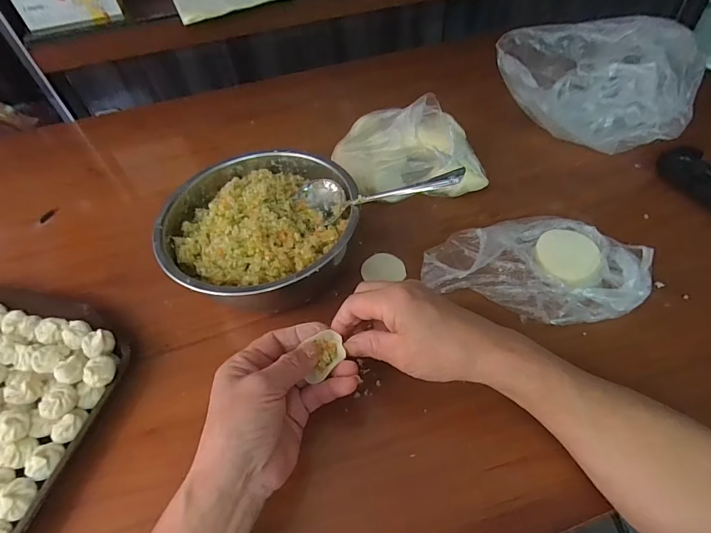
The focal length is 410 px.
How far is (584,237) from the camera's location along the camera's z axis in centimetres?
41.3

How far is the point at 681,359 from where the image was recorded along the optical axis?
36.2cm

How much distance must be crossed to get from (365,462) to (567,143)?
1.565 ft

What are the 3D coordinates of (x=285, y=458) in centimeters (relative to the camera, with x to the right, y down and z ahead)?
(-4.8, 13.2, 28.1)

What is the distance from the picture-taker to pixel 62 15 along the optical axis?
0.679 m

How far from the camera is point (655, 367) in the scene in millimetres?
361

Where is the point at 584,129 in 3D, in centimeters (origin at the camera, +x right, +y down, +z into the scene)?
(30.5, -18.2, 52.9)

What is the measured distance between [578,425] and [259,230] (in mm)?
289

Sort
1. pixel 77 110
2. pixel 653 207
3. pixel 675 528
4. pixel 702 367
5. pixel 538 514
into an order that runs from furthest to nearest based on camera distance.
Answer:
pixel 77 110, pixel 653 207, pixel 702 367, pixel 538 514, pixel 675 528

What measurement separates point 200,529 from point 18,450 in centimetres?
19.4

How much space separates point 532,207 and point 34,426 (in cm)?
54.0

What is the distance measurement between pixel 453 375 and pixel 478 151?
14.23 inches

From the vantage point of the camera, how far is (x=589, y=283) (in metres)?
0.386

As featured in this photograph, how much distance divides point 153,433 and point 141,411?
2.1 centimetres

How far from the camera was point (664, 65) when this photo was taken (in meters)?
0.479

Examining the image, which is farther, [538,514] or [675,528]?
[538,514]

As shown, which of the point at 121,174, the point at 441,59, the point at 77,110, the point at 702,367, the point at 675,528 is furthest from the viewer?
the point at 121,174

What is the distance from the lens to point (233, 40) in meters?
0.754

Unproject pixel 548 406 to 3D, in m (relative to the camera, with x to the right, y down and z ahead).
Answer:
(0.128, 0.092, 0.265)

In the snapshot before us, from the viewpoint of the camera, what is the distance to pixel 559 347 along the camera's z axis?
0.364 m

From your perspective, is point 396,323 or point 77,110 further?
point 77,110

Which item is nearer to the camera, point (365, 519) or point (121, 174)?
point (365, 519)

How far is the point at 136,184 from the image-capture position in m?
0.881
